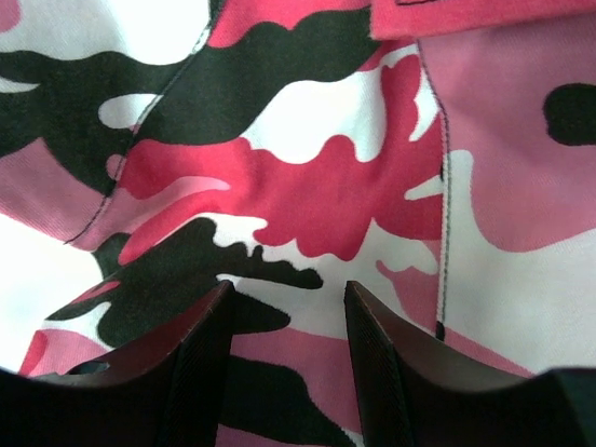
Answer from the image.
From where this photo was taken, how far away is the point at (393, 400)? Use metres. The point at (393, 400) sits about 0.078 m away.
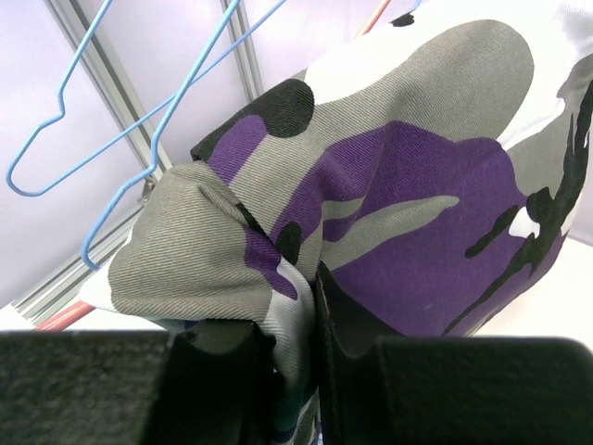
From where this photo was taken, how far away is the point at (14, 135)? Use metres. The point at (14, 135) sits about 0.507 m away.
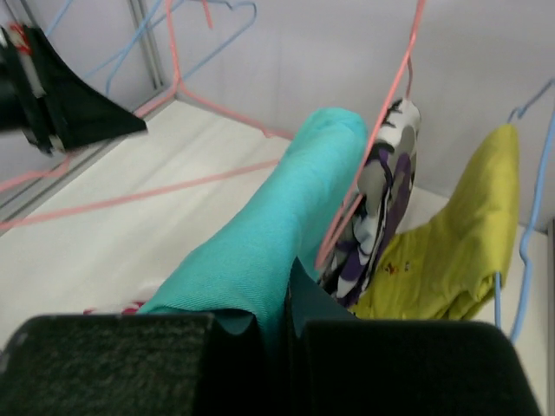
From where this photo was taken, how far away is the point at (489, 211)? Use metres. The point at (489, 211) sits about 0.328 m away.
